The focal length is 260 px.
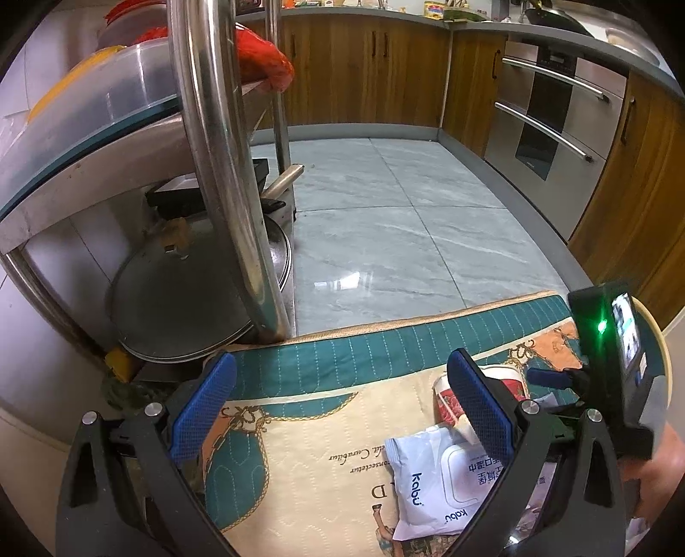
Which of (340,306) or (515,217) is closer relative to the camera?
(340,306)

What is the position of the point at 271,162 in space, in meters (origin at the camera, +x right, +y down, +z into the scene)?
(-0.326, -0.568, 1.139)

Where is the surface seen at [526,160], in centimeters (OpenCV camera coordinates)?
(69.4, -44.8, 72.3)

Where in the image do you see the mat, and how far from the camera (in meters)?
(321, 449), 0.205 meters

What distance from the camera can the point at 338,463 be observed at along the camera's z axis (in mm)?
196

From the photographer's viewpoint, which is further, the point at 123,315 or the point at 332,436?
the point at 123,315

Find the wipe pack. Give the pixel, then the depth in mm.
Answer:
(433, 479), 163 mm

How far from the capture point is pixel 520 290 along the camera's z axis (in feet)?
2.06

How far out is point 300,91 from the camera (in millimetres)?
1099

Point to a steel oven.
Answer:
[552, 116]

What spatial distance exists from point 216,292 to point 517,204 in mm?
1053

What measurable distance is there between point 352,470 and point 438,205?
893mm

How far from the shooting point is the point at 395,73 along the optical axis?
104.8 centimetres

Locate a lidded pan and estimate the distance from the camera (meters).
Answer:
[187, 296], 0.325 meters

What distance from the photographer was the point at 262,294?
0.733 feet

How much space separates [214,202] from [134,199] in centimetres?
54.3

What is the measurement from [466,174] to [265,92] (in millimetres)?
1152

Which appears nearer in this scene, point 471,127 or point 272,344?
point 272,344

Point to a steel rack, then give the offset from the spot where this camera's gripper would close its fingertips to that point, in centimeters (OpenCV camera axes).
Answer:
(223, 150), offset (-6.5, -10.8, -0.6)

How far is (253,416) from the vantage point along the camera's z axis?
22.1 cm

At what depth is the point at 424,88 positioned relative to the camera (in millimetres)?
1122

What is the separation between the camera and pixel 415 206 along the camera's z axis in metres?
0.88
